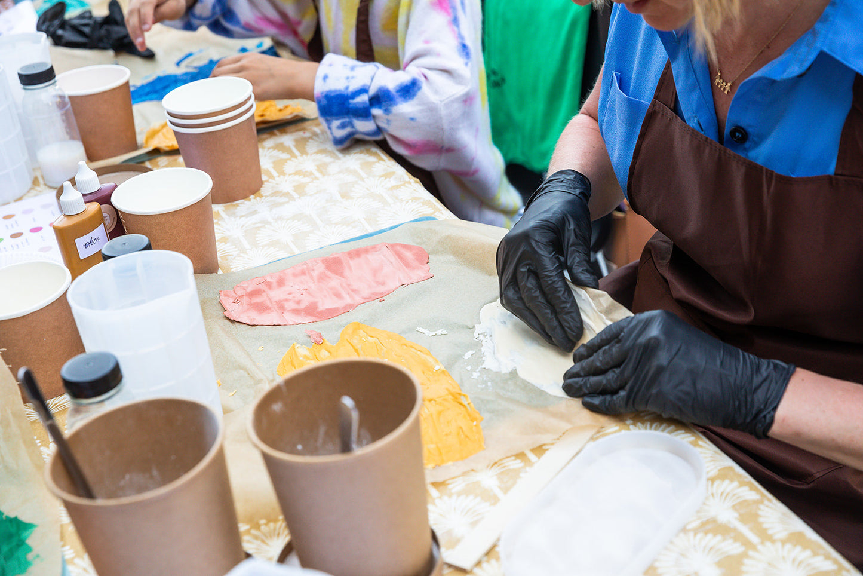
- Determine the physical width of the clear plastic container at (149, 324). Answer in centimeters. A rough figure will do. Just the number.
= 9
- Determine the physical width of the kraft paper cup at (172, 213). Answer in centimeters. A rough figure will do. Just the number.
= 8
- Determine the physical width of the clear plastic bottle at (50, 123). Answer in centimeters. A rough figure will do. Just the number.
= 6
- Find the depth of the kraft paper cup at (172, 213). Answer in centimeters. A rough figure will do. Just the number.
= 81
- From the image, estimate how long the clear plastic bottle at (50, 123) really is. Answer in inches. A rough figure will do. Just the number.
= 5
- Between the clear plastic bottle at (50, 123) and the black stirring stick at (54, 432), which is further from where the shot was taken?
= clear plastic bottle
